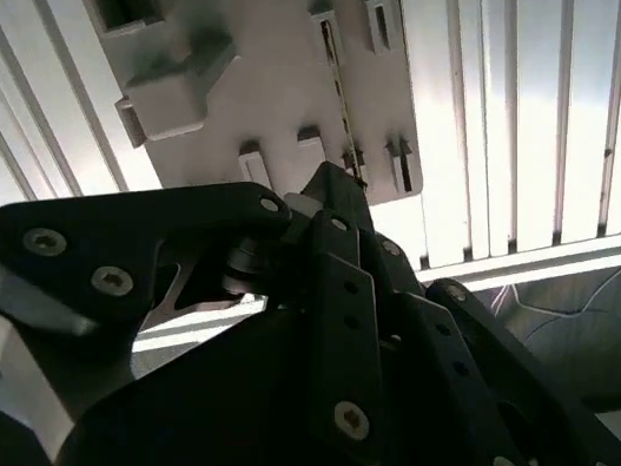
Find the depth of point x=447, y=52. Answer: 335 millimetres
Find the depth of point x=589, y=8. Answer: 322 millimetres
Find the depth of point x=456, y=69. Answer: 343 millimetres
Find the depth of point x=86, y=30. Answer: 320 millimetres
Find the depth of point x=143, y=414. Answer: 61 millimetres
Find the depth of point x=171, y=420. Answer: 62 millimetres
